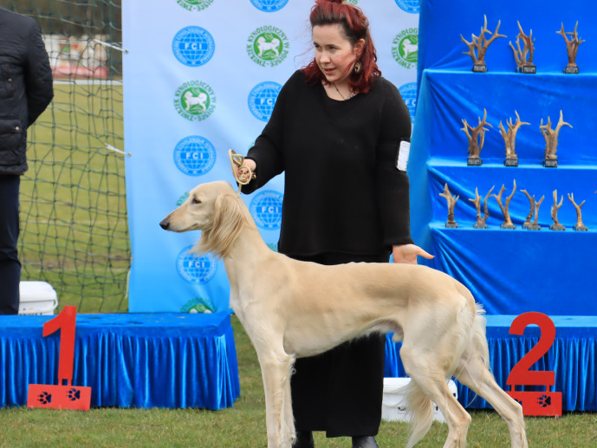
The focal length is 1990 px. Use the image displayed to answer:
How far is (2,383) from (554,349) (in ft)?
9.25

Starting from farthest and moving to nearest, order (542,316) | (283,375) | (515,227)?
(515,227)
(542,316)
(283,375)

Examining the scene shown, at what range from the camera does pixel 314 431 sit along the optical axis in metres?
8.86

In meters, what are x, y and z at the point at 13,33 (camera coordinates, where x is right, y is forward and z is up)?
(-1.59, 11.17, 1.06)

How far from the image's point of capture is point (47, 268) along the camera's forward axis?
65.2 feet

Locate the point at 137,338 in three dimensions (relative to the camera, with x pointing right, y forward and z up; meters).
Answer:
(-0.82, 10.10, -0.58)

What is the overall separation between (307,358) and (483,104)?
5.35 meters

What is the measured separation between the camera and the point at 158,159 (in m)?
15.4

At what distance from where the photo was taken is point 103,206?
99.1 feet

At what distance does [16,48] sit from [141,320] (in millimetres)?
1843

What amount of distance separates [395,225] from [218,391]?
2596 mm

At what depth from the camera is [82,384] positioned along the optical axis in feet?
33.4

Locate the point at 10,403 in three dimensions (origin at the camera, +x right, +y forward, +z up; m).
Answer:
(-1.46, 10.16, -0.91)

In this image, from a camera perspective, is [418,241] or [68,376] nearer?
[68,376]

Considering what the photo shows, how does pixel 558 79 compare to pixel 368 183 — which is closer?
pixel 368 183

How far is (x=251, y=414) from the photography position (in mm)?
9992

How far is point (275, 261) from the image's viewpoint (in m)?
7.58

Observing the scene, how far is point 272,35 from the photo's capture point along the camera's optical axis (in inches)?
607

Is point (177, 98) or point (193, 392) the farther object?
point (177, 98)

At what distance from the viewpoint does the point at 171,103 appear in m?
15.4

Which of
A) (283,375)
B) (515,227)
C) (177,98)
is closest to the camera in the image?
(283,375)

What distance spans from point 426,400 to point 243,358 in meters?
5.29

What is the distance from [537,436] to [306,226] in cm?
186
